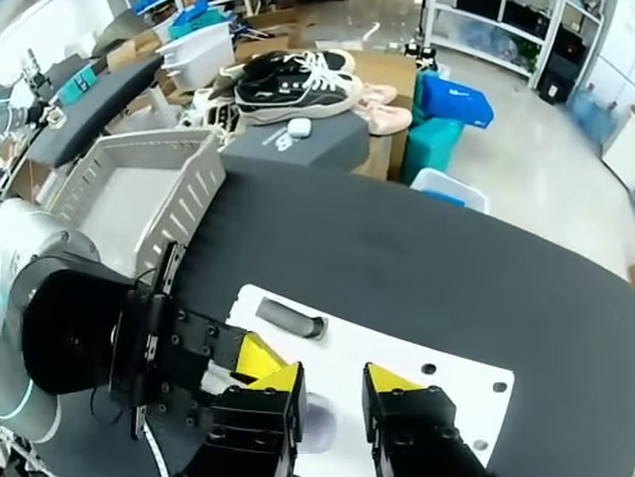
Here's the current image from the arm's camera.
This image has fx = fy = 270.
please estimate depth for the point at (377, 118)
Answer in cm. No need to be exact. 69 centimetres
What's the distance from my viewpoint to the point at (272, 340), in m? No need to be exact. 0.24 metres
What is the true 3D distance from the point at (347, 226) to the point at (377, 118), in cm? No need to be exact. 51 centimetres
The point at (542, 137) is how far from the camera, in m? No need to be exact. 1.42 metres
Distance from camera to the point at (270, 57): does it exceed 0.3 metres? yes
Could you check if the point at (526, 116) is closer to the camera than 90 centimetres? no
